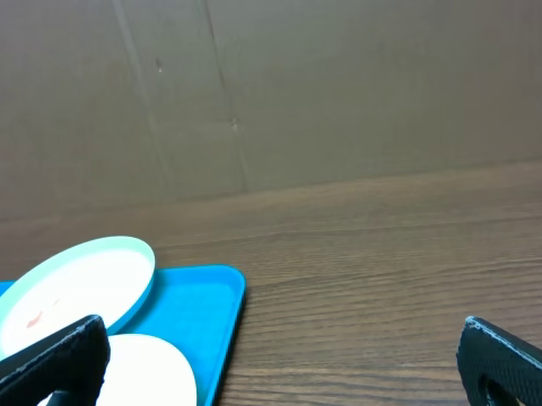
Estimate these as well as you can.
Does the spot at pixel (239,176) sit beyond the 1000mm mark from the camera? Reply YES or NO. NO
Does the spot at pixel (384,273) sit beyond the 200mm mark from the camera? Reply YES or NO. YES
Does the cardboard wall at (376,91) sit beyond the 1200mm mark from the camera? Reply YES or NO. NO
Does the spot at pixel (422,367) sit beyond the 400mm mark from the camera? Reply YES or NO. NO
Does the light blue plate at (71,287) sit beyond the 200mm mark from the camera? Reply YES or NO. YES
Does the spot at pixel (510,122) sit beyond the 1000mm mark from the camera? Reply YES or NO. NO
